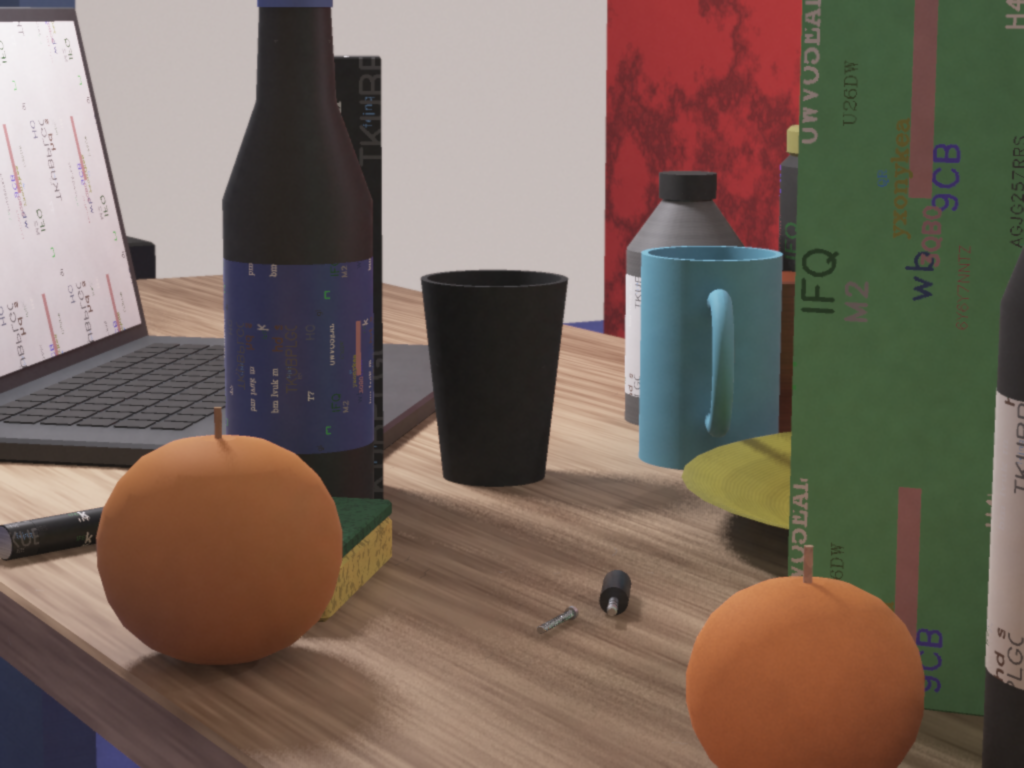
* **extra camera distance the mug at x=707, y=349 compared to the plug at x=615, y=592:** 24.2 centimeters
* **extra camera distance the bottle at x=300, y=261 compared to the surface at x=933, y=251:** 20.1 centimeters
* **extra camera distance the surface at x=412, y=426 compared to the surface at x=921, y=236:** 47.5 centimeters
